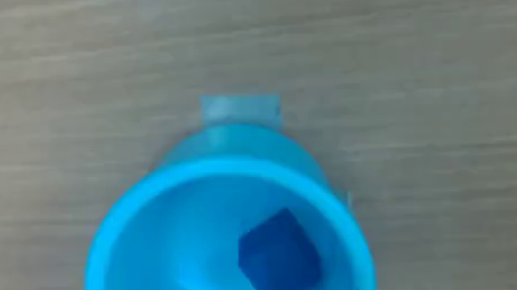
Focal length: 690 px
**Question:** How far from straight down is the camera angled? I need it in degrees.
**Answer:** 17 degrees

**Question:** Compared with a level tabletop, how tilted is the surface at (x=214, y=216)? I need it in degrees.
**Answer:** 2 degrees

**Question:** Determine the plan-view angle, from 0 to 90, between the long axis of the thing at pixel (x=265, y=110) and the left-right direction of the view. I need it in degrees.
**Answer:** 0 degrees

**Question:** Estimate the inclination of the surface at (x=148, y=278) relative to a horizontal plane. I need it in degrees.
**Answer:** 83 degrees

